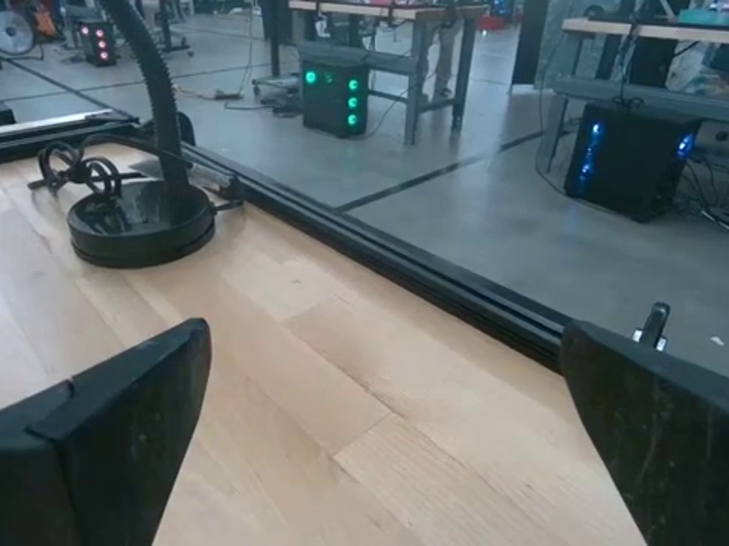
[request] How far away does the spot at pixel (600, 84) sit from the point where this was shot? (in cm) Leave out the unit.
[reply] 240.4
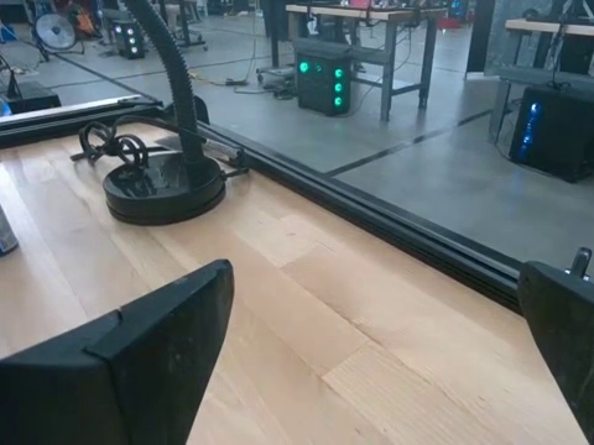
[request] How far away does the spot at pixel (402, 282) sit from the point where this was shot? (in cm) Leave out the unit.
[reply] 33.7
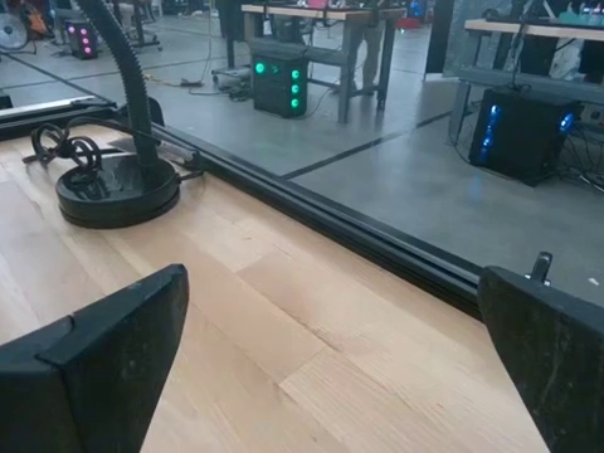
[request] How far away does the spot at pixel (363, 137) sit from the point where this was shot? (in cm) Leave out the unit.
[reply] 302.6
